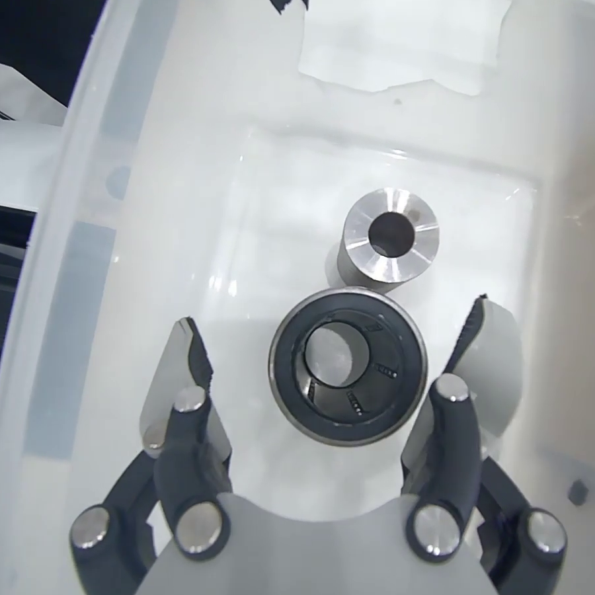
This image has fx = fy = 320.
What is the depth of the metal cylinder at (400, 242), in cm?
12.3
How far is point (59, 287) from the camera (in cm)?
7.7
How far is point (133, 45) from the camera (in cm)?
8.4
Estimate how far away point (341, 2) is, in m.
0.104
